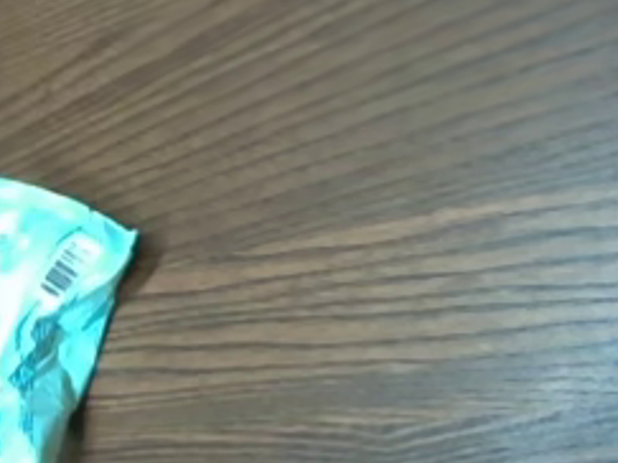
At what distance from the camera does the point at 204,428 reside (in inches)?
12.79

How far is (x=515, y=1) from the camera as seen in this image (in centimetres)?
30.1

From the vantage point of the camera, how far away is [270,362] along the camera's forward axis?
1.041ft

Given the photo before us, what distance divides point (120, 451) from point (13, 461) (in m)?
0.04

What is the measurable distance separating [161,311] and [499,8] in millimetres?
179

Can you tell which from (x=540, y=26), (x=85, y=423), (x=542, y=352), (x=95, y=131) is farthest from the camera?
(x=95, y=131)

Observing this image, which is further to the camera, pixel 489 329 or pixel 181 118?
pixel 181 118

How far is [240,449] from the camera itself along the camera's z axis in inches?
12.43

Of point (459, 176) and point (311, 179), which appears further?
point (311, 179)

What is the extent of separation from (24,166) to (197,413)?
0.16 meters

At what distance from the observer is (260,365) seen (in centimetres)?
31.9

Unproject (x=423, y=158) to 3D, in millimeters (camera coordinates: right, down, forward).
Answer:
(41, -26, 305)

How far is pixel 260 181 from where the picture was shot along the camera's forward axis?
336 mm

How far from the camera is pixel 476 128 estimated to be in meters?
0.30

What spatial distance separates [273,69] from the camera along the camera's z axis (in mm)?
344

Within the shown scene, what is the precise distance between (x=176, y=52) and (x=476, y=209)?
0.524 ft

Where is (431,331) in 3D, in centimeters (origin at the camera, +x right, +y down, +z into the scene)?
(4.2, 3.5, 29.0)

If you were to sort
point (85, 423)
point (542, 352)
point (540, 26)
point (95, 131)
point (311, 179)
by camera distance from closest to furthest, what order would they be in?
point (542, 352) → point (540, 26) → point (311, 179) → point (85, 423) → point (95, 131)

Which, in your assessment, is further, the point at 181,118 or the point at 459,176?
the point at 181,118

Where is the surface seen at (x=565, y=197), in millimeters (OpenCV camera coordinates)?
(85, -11, 278)

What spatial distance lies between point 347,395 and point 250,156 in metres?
0.11

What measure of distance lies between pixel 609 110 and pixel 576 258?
50 mm

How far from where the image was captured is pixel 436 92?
0.31m
